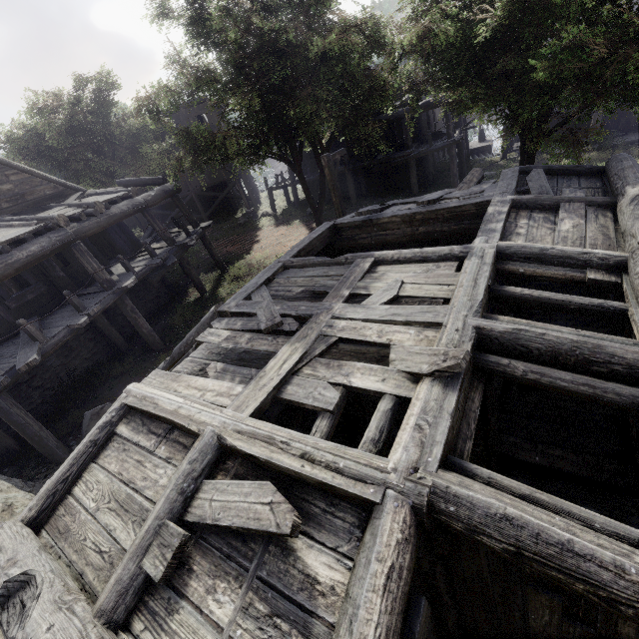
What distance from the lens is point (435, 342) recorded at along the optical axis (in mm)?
4016

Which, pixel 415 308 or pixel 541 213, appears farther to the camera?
pixel 541 213

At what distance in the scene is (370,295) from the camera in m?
5.48

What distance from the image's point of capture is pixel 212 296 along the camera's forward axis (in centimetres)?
1550

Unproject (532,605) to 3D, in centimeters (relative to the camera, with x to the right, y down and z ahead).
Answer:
(175, 234, 262)

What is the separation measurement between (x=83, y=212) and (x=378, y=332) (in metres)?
12.1

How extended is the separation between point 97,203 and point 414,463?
13627 mm

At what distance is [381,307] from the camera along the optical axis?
16.3 feet

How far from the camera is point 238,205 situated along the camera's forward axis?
3225cm

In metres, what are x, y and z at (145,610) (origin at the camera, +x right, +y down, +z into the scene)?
(-1.57, 2.62, 2.87)

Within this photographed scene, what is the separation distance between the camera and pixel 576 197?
6.29 meters

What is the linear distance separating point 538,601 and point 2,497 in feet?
27.8

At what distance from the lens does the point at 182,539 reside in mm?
3008

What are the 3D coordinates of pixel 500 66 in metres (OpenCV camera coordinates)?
(5.10, -7.12, 8.98)

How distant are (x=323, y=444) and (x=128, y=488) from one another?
2655 mm

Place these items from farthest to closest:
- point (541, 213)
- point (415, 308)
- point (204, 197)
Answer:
point (204, 197) → point (541, 213) → point (415, 308)

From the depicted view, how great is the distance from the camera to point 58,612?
279 centimetres

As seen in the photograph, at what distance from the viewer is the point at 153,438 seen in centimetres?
433

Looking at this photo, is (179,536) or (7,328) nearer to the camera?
(179,536)

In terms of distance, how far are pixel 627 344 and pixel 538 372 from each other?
3.83ft

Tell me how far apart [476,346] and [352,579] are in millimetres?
2872

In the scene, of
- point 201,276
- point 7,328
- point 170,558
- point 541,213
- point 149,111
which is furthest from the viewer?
point 201,276

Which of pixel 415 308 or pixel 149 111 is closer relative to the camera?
pixel 415 308
